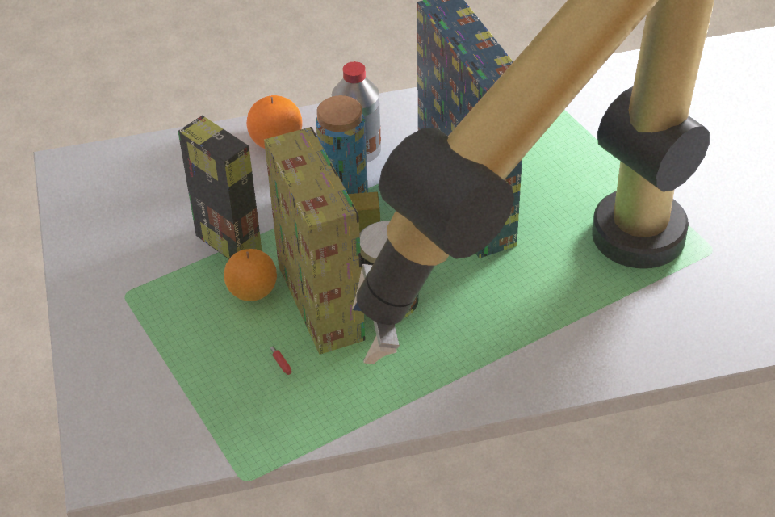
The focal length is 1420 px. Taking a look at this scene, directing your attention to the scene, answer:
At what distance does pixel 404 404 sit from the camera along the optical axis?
1663 mm

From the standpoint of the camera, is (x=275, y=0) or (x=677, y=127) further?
(x=275, y=0)

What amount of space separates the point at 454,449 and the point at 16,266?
975 mm

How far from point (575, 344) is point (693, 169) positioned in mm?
257

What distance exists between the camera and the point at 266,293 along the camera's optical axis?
1.762m

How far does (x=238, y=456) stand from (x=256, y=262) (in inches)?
10.03

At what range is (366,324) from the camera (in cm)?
175.1

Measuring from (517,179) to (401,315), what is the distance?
0.329 m

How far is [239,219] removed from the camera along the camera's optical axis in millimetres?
1770

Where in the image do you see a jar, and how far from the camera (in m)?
(344,140), 1.798 m

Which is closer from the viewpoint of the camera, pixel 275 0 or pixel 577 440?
pixel 577 440

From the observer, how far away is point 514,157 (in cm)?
140.2

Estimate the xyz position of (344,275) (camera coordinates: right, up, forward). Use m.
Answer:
(-0.050, -0.020, 1.637)

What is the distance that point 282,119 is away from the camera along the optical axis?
192.9 cm

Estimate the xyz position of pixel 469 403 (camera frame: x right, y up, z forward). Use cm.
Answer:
(9.6, -17.0, 166.2)

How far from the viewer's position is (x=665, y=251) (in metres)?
1.785

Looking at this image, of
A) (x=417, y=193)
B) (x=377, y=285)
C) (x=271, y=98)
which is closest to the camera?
(x=417, y=193)

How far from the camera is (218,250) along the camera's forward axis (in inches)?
72.39

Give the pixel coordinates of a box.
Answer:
[219,187]
